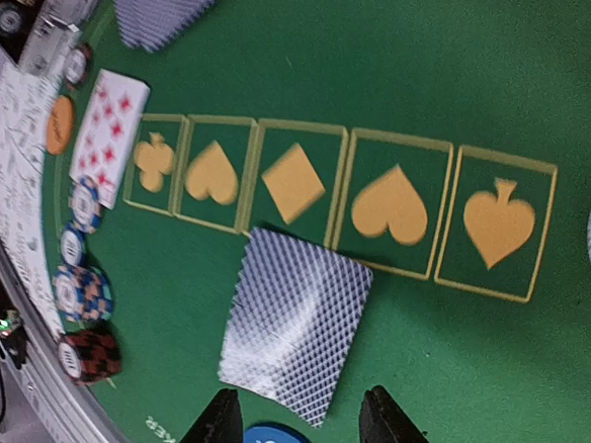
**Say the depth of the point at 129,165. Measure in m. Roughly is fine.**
0.20

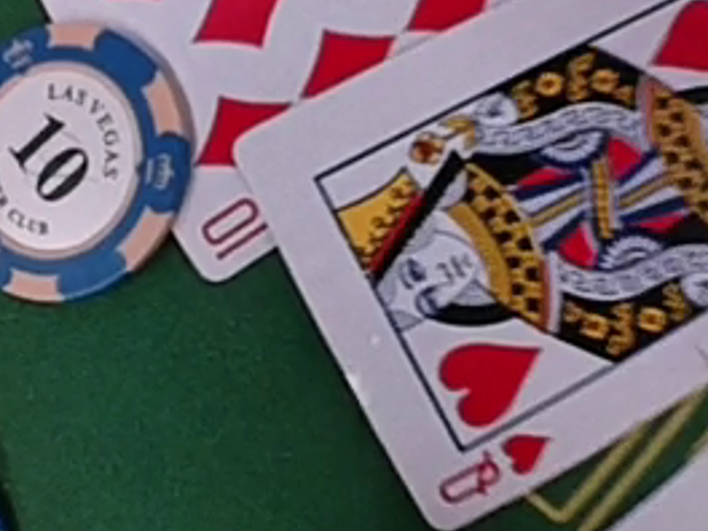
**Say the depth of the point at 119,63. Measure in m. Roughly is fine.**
0.13

